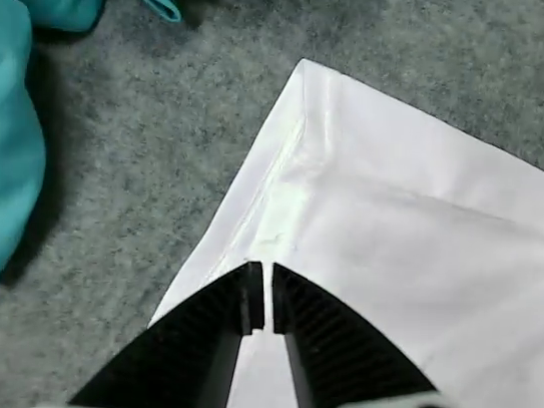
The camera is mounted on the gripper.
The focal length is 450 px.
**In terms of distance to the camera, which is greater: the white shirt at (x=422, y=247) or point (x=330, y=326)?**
The white shirt at (x=422, y=247).

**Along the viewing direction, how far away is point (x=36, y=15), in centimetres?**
18.9 cm.

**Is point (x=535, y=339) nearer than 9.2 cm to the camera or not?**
No.

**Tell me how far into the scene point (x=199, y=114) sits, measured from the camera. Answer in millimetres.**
207 mm.

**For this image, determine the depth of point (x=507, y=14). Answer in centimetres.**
22.0 cm.

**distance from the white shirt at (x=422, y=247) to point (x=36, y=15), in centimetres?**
19.7 cm.

